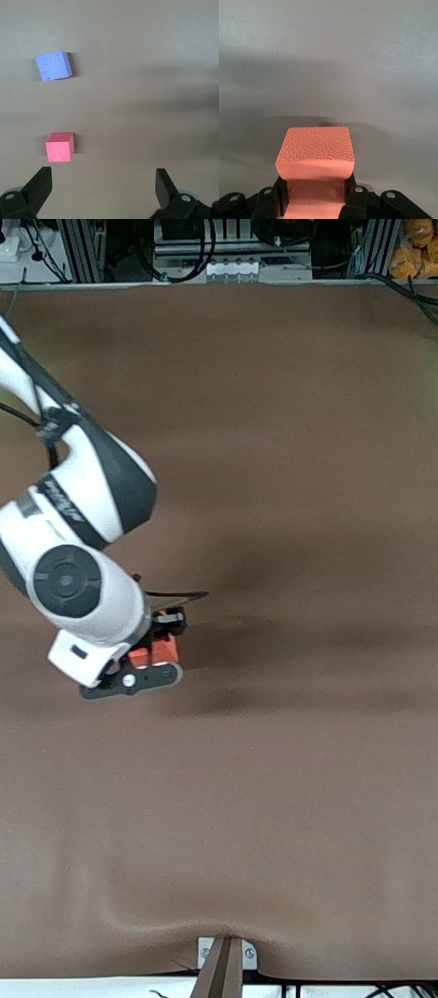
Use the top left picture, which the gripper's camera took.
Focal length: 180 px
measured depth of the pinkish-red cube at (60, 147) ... 0.462 m
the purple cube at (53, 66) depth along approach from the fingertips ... 0.254 m
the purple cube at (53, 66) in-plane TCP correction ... left by 0.132 m and up by 0.144 m
